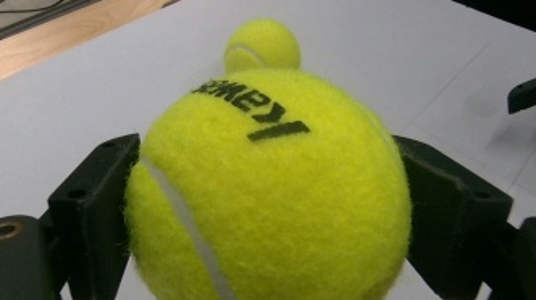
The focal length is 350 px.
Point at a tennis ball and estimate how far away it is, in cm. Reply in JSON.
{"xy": [262, 47], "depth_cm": 27.5}
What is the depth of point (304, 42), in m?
0.381
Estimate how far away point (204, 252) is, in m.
0.071
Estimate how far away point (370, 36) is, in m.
0.395
